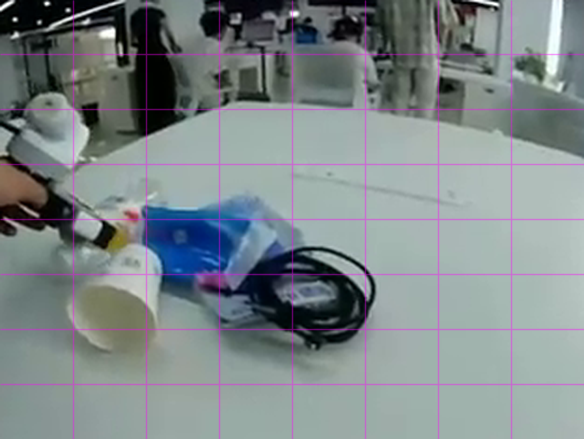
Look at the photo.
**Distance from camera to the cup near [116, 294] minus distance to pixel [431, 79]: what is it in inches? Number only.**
-88.0

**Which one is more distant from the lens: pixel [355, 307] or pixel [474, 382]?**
pixel [355, 307]

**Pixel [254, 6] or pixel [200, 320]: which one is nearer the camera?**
pixel [200, 320]

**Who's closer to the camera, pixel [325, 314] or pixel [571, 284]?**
pixel [325, 314]

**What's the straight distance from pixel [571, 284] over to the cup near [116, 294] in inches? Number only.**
18.4

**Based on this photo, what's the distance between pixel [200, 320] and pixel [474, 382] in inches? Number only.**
9.2

